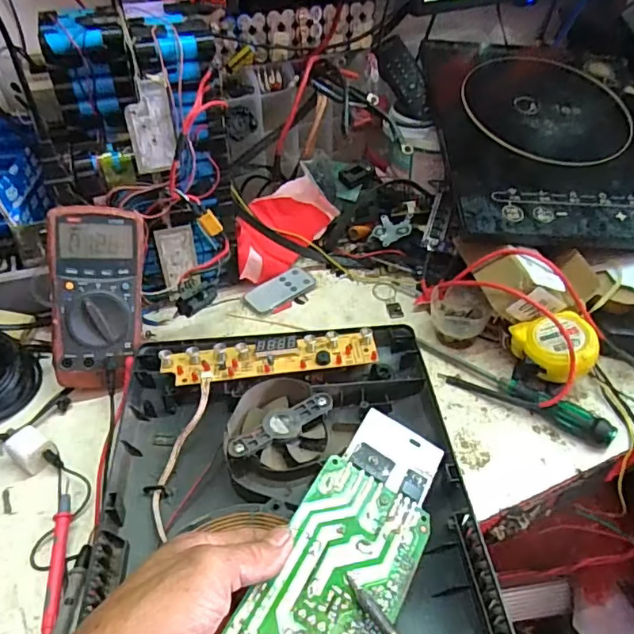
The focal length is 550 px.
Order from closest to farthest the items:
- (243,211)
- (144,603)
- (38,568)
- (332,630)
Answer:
1. (144,603)
2. (332,630)
3. (38,568)
4. (243,211)

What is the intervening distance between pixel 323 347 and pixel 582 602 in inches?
19.04

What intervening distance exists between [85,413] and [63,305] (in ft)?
0.347

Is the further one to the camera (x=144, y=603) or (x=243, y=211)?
(x=243, y=211)

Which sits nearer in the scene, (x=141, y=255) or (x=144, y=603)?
(x=144, y=603)

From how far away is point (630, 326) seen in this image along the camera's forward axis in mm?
550

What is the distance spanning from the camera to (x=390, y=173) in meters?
0.763

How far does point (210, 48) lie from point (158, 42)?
0.145 feet

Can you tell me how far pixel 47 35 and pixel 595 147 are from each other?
57.7cm

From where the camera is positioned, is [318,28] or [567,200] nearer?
[567,200]

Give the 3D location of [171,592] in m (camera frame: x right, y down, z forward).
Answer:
(-0.069, 0.131, 0.259)

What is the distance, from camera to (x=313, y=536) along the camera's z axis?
0.342 m

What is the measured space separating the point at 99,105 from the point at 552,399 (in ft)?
1.639

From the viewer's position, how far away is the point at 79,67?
48.3cm

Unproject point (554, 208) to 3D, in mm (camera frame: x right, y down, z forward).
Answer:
(248, -113, 570)

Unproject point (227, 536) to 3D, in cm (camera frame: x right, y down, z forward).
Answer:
(-5.4, 13.4, 33.3)

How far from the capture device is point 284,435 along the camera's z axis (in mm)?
459

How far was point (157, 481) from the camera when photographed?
0.446 metres

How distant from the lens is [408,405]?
50.1cm

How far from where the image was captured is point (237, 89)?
0.682m

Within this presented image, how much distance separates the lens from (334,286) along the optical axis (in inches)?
26.42

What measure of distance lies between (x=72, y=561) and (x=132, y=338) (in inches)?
7.97

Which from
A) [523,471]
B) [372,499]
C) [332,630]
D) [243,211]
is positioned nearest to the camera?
[332,630]
